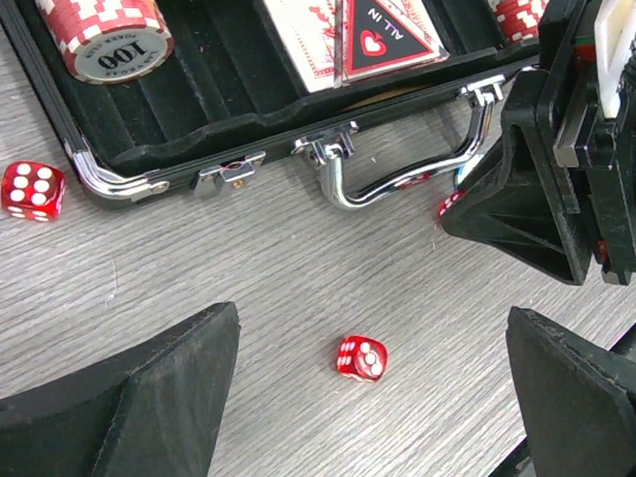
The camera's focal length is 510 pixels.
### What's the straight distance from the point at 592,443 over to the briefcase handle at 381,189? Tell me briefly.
About 18.9 cm, straight-line.

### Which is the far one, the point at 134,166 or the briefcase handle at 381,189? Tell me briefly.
I'd go with the briefcase handle at 381,189.

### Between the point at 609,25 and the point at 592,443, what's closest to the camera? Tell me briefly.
The point at 592,443 is closest.

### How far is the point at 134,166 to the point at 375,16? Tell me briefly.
It's about 14.1 cm.

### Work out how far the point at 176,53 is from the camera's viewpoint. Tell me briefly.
22.3 cm, roughly.

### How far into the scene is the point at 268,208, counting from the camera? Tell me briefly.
The camera is 24.6 cm from the point at 268,208.

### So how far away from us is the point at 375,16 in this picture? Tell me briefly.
Depth: 25.5 cm.

